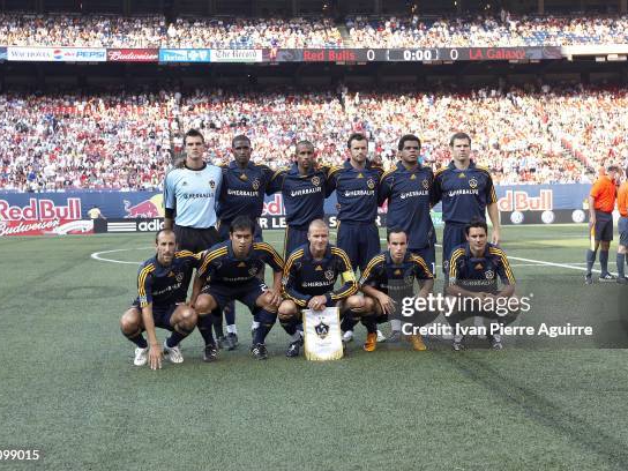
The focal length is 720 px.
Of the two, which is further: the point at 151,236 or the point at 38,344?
the point at 151,236

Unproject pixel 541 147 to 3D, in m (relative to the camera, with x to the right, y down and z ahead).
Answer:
(11.54, -4.47, 36.09)

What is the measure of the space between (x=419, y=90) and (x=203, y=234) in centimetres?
3534

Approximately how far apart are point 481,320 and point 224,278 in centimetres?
261

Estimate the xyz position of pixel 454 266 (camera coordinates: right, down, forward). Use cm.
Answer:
(141, 31, 716)

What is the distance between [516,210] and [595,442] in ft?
88.4

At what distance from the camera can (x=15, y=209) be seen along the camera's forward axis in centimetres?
2861

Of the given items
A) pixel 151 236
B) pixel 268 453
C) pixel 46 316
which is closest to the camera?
pixel 268 453

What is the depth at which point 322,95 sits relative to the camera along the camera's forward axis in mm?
40997

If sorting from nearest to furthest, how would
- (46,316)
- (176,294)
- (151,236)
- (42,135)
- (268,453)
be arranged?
1. (268,453)
2. (176,294)
3. (46,316)
4. (151,236)
5. (42,135)

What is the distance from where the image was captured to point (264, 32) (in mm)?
40983

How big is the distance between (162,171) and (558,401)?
29.5 m

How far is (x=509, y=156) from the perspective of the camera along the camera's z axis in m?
35.2

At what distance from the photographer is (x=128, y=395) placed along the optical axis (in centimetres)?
558

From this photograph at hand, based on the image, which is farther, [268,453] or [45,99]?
[45,99]

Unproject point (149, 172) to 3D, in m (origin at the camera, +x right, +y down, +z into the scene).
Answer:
(-7.49, -2.87, 32.74)

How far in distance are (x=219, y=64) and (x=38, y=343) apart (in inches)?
1361

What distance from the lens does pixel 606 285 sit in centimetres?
1100

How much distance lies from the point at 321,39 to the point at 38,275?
2968 centimetres

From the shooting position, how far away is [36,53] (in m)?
36.9

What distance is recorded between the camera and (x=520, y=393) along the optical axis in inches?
211

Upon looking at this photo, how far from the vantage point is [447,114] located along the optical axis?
38.9m

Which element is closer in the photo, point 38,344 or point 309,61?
point 38,344
